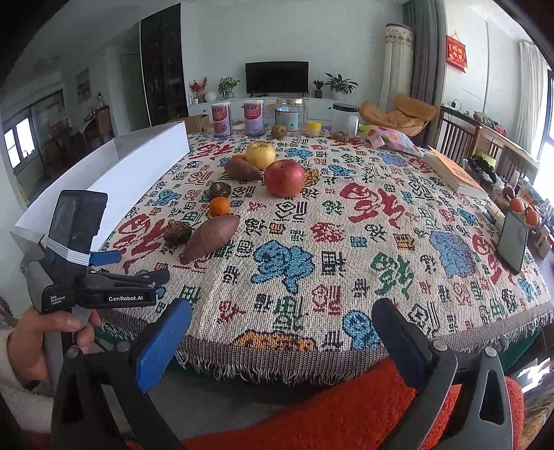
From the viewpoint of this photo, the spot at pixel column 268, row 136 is 62.1 centimeters away.
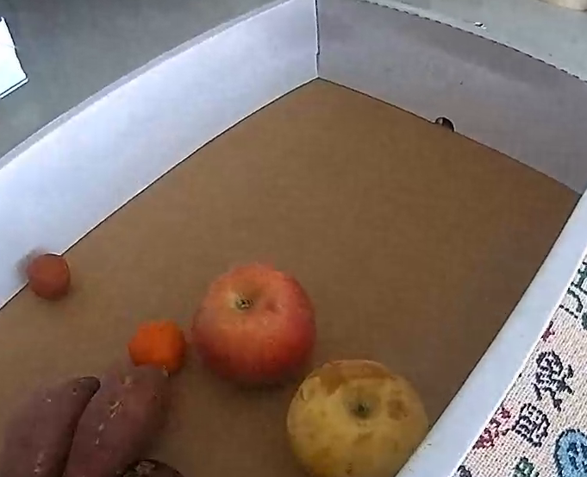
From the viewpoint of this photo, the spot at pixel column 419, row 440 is 21.6 centimeters away.
